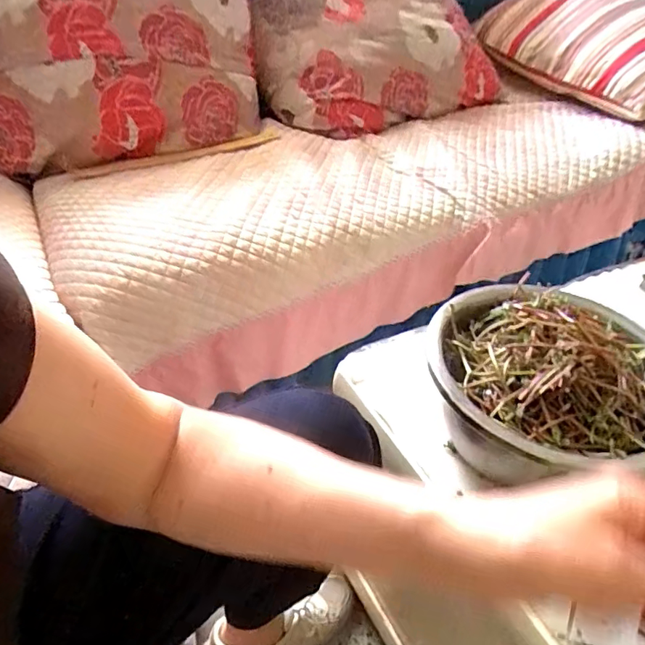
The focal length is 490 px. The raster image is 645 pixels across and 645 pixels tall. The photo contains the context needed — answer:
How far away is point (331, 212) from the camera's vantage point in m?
0.983

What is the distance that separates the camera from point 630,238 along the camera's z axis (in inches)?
51.85

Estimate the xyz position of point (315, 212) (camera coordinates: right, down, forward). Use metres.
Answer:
(-0.011, -0.194, 0.975)

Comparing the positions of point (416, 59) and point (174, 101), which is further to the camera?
point (416, 59)

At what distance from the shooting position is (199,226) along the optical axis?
91.7 centimetres

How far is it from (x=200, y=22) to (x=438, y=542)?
1.251 metres

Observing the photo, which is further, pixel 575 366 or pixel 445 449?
pixel 445 449

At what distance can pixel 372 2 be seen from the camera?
1.349 meters

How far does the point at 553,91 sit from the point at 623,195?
503 mm

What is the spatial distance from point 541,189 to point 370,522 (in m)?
1.072

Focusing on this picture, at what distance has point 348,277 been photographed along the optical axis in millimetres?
948

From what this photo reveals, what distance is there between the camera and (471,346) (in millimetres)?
466

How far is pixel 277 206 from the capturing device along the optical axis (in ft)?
3.277

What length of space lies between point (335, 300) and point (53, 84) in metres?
0.679

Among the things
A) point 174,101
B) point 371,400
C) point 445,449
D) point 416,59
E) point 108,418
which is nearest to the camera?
point 108,418

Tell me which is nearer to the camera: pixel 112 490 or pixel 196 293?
pixel 112 490

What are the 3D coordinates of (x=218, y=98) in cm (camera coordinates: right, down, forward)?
(-22.7, -47.6, 119.8)

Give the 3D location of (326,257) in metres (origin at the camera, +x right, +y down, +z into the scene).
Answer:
(0.008, -0.109, 0.934)

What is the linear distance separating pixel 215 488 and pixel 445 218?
86.8cm

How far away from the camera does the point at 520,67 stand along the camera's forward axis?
1.577 m

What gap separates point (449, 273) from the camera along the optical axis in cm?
97.8

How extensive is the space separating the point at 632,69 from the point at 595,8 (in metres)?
0.279

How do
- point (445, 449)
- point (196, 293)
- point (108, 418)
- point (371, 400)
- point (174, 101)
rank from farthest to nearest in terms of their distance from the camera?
point (174, 101), point (196, 293), point (371, 400), point (445, 449), point (108, 418)
